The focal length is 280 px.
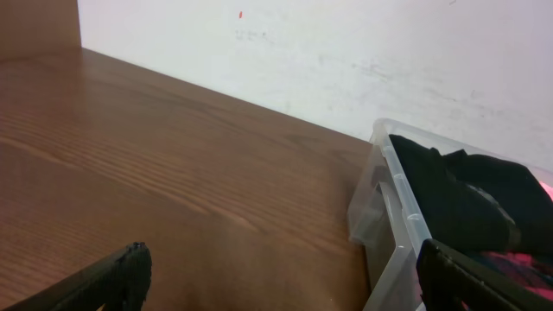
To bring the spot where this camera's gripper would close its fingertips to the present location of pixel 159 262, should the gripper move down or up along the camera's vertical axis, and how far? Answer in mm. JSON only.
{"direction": "down", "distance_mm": 65}

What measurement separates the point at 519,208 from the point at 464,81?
342mm

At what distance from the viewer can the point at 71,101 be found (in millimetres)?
440

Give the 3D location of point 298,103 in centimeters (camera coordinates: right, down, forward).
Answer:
(4.3, -11.3, 60.2)

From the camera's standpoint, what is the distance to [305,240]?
33.2 cm

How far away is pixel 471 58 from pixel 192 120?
1.671ft

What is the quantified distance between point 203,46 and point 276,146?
27.5 cm

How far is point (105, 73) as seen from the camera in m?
0.549

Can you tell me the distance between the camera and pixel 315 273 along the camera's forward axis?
29.7cm

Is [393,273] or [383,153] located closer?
[393,273]

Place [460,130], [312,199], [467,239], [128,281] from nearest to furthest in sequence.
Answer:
1. [128,281]
2. [467,239]
3. [312,199]
4. [460,130]

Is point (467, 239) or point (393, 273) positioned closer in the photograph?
point (393, 273)

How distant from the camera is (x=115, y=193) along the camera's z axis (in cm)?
31.2

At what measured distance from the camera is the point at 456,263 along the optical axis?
0.242ft

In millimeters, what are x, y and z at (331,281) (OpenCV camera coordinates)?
(55, 132, 294)

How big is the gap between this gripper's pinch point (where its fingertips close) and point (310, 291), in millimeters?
212

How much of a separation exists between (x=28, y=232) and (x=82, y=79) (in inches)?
13.96

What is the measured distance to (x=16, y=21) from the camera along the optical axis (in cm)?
49.6

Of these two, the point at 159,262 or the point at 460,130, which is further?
the point at 460,130

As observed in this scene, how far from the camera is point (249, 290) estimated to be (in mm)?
261

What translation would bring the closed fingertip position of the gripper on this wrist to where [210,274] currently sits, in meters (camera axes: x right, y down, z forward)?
(-0.064, 0.078, 0.169)

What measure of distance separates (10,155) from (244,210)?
0.901 feet

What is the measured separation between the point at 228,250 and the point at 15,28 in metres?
0.569

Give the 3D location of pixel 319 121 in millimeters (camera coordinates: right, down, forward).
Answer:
(89, -76, 613)

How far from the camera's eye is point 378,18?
1.627ft

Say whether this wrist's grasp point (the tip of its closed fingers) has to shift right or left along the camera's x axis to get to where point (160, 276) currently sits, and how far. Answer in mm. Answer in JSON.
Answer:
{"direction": "left", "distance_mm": 105}

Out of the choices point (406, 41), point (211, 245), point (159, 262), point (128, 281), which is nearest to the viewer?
point (128, 281)
